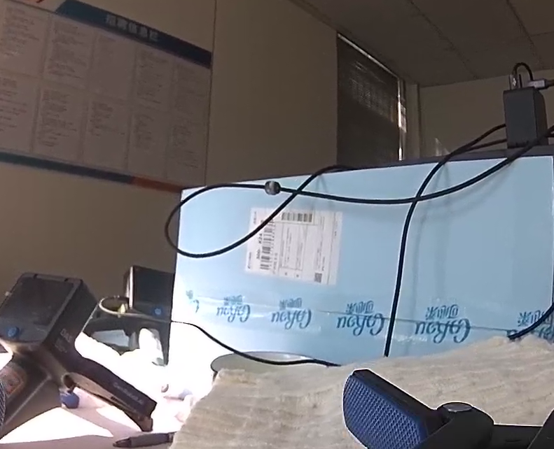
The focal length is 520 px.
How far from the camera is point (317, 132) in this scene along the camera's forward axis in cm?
331.4

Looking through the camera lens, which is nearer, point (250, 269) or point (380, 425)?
point (380, 425)

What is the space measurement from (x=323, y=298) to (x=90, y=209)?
175.8 centimetres

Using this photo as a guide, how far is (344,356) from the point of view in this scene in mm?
500

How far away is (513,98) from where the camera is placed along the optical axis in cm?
50.2

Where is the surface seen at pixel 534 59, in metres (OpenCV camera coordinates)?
(2.087, -1.296, 3.663)

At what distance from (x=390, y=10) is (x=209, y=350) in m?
3.20

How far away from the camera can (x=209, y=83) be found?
2.61 metres

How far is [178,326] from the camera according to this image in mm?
657

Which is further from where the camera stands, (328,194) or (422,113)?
(422,113)

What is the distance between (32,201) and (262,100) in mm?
1498

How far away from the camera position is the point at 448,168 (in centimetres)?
44.5

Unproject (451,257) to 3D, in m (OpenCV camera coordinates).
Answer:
(0.152, 0.027, 0.437)

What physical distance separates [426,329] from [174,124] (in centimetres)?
216.0

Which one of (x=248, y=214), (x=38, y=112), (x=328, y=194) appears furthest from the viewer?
(x=38, y=112)

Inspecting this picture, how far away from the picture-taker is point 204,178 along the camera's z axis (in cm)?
256.7

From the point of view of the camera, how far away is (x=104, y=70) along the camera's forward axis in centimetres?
214.2

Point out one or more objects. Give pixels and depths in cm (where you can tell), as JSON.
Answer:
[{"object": "pen", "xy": [143, 440], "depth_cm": 44.4}, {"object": "cream knitted garment", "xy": [279, 438]}]
